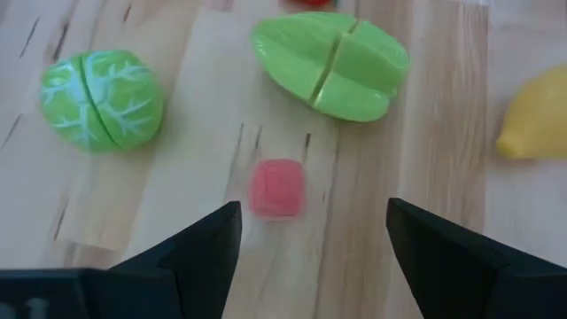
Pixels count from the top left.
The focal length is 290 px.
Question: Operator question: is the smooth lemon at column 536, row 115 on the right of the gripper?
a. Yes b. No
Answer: a. Yes

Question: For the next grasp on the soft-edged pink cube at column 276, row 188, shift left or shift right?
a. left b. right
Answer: a. left

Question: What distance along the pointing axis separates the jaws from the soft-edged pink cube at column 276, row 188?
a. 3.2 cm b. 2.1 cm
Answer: b. 2.1 cm

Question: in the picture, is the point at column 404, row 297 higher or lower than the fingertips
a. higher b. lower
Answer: b. lower

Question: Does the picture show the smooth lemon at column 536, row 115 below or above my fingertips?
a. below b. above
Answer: b. above

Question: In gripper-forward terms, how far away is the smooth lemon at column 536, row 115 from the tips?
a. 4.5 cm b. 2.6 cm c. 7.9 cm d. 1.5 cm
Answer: b. 2.6 cm

